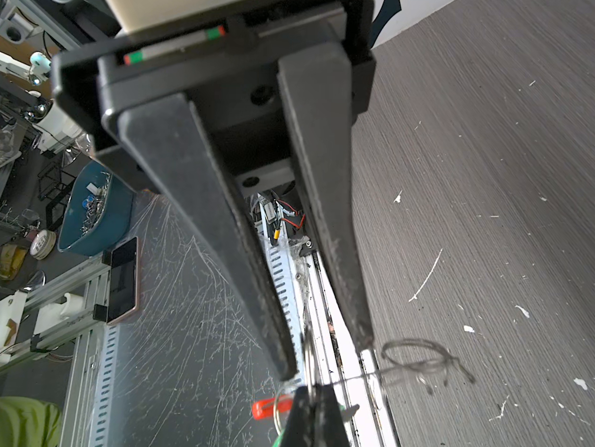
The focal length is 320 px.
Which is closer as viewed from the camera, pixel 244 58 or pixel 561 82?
pixel 244 58

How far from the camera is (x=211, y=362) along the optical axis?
1.642 feet

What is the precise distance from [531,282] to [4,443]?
1018 mm

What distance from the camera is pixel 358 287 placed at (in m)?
0.089

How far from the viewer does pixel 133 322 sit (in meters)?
0.614

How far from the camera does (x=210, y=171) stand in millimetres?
90

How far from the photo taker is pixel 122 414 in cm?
53.9

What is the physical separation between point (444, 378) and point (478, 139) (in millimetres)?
309

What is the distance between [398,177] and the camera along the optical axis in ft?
1.575

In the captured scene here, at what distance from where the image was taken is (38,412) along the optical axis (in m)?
0.769

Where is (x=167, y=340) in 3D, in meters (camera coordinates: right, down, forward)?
(-0.221, 0.187, 0.558)

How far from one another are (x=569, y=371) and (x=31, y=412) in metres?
1.026

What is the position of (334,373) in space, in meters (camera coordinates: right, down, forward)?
(0.048, 0.182, 0.410)

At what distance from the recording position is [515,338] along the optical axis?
1.102 ft

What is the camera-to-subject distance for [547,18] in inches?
18.49

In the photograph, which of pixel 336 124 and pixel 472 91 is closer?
pixel 336 124

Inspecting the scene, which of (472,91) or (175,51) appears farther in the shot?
(472,91)

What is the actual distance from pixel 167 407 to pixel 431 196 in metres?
0.497

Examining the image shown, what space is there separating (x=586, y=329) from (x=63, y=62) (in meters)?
0.449

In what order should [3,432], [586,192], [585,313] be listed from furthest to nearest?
[3,432]
[586,192]
[585,313]

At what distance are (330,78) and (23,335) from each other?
3.187 ft

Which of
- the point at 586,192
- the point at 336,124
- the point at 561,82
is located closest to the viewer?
the point at 336,124

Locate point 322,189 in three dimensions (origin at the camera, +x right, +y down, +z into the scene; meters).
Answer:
(0.007, -0.009, 0.092)
